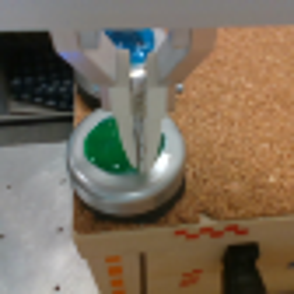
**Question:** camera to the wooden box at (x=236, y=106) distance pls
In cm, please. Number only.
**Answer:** 27

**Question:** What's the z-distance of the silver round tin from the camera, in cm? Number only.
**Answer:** 19

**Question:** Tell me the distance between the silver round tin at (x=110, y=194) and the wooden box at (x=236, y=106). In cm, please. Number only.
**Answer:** 13

